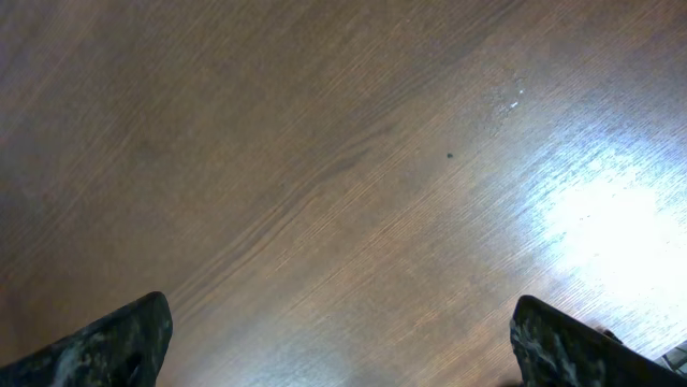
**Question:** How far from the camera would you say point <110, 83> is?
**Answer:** The estimated depth of point <110, 83> from the camera is 35 centimeters.

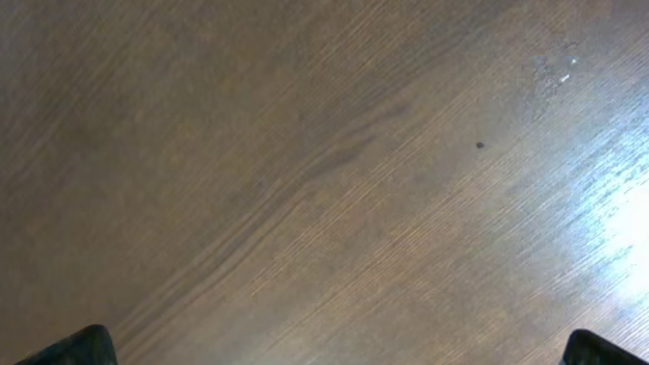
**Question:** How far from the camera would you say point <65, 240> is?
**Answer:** The estimated depth of point <65, 240> from the camera is 38 centimeters.

